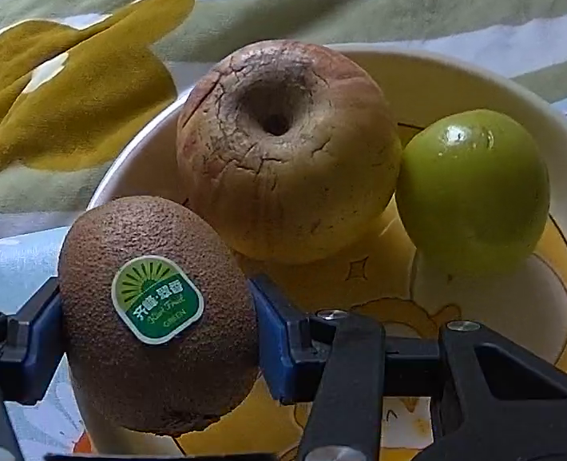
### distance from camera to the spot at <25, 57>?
Approximately 20.8 inches.

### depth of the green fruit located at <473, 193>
Approximately 7.0 inches.

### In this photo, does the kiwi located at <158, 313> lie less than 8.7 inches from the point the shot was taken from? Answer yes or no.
Yes.

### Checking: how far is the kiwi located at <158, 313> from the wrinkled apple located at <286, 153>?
Approximately 2.6 inches.

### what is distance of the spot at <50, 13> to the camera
Approximately 22.5 inches.

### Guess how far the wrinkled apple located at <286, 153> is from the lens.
Approximately 6.6 inches.

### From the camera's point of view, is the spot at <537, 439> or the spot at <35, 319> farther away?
The spot at <35, 319>.

